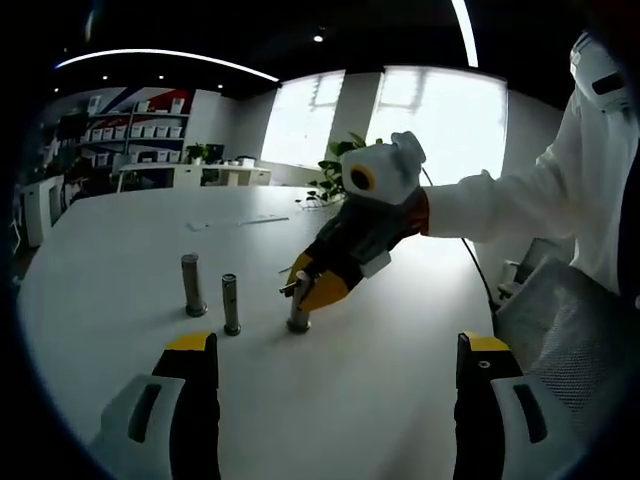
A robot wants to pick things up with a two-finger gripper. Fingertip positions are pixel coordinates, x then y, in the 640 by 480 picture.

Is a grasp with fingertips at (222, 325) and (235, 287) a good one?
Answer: Yes

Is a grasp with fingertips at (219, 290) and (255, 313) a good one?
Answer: Yes

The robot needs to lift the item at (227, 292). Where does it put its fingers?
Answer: [[209, 306], [251, 303]]

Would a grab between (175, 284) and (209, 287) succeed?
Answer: Yes

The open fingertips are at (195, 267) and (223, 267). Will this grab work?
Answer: No

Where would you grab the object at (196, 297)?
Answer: [[183, 299], [201, 271]]

